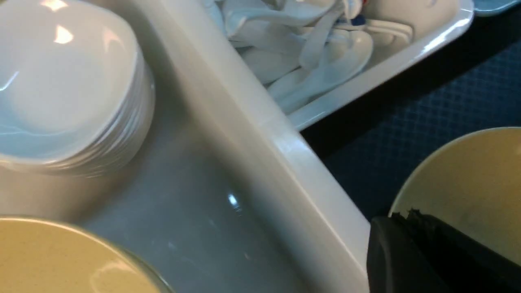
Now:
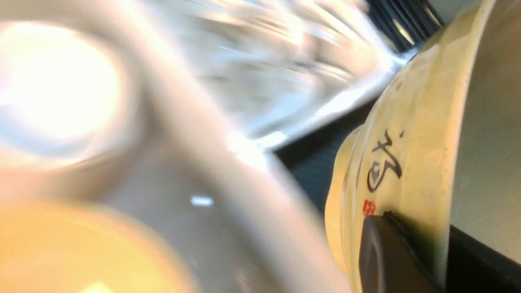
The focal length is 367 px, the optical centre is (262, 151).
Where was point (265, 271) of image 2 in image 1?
[313, 281]
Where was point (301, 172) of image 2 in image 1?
[348, 155]
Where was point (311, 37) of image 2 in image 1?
out of view
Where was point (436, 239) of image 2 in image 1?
on the gripper
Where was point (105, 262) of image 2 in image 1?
out of view
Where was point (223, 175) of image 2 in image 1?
[249, 167]
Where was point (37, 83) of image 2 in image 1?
out of view
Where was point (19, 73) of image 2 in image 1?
out of view
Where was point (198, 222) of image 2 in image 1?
[226, 226]
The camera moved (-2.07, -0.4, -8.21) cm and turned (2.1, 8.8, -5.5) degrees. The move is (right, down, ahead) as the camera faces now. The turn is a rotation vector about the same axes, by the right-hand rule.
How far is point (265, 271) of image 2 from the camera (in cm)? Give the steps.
In image 1: (313, 281)
Lens distortion: small
With the camera's turn undone = (313, 281) rotated by (-2.1, -8.8, 5.5) degrees = (243, 297)
Disparity in y = 297 - 271 = 26 px
Pixels from centre = 297 - 151 = 146 px
Depth = (focal length × move down - pixels from centre × move ahead) / disparity = (367 × (-0.4) - 146 × (-8.21)) / 26 = (-146.8 - (-1198.66)) / 26 = 1051.86 / 26 = 40.5 cm
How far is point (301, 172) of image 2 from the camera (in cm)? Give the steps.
In image 1: (348, 155)
Lens distortion: small
With the camera's turn undone = (348, 155) rotated by (-2.1, -8.8, 5.5) degrees = (289, 174)
Disparity in x = 289 - 301 = -12 px
Pixels from centre = 289 - 262 = 27 px
Depth = (focal length × move right - pixels from centre × move ahead) / disparity = (367 × (-2.07) - 27 × (-8.21)) / (-12) = (-759.69 - (-221.67)) / (-12) = -538.02 / (-12) = 44.8 cm
